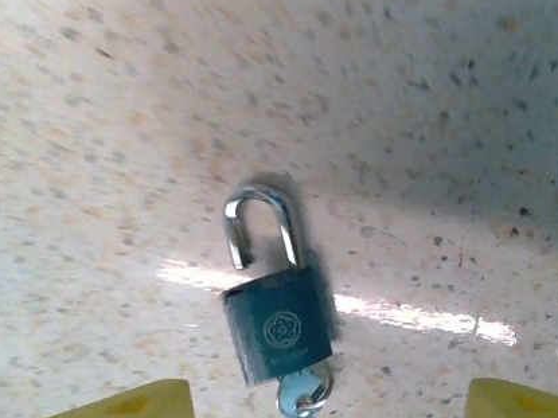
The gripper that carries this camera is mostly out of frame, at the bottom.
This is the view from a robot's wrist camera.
range to the padlock seen at (279, 332): 0.14 metres.
gripper approach offset of the key seen at (303, 391): 0.04 metres.
the padlock seen at (279, 332) left or right of hand: Left.
